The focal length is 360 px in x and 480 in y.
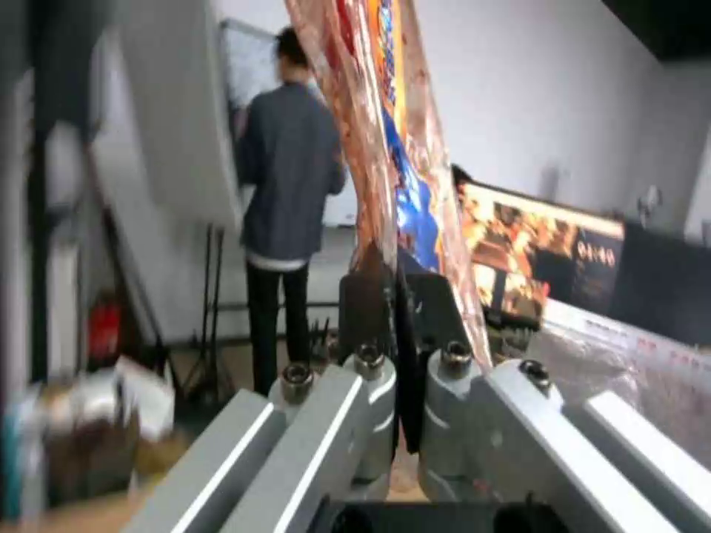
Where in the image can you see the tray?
(385, 148)

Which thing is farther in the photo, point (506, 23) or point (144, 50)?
point (506, 23)

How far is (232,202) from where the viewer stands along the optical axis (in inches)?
58.42

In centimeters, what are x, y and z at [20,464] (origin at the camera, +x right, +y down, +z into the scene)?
(-63.3, 28.1, 67.9)

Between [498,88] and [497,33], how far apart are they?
0.397m

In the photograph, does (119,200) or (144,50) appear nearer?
(144,50)

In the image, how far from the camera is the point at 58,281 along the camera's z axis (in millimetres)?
1366

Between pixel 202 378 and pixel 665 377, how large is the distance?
223.9 cm

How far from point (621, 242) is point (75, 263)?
209.5 cm

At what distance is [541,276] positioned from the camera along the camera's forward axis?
4.558 ft

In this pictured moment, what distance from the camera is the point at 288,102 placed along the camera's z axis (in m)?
1.802

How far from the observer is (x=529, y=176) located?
4305 mm

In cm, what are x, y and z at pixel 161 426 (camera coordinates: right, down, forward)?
(-84.8, 52.7, 157.8)

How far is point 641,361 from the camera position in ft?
1.583

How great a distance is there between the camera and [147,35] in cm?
132.5

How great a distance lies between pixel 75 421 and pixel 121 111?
6.192 feet

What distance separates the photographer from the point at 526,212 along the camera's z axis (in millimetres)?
1415

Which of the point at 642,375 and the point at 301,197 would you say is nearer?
the point at 642,375
